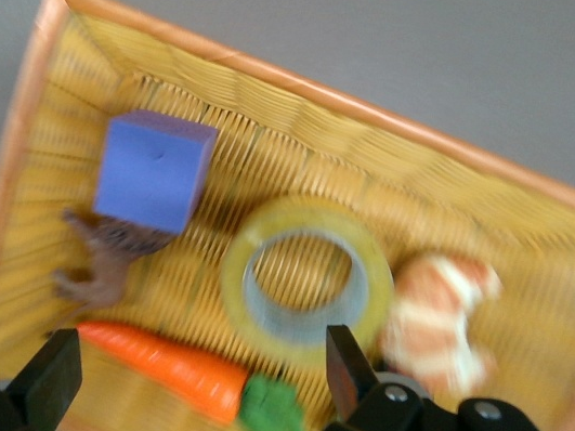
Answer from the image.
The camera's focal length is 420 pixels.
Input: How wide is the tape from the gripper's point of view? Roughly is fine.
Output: about 112 mm
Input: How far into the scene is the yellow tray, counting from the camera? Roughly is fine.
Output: about 290 mm
